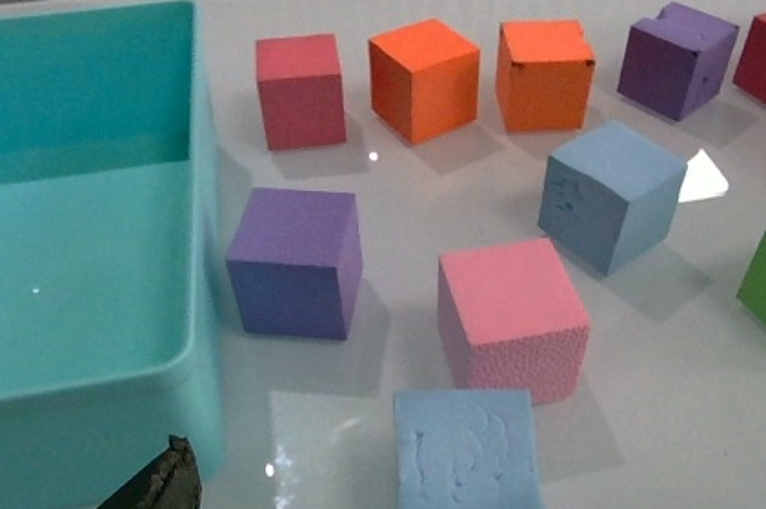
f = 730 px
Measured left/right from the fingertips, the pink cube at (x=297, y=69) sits 9 centimetres left.
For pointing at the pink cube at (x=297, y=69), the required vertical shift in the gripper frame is down.
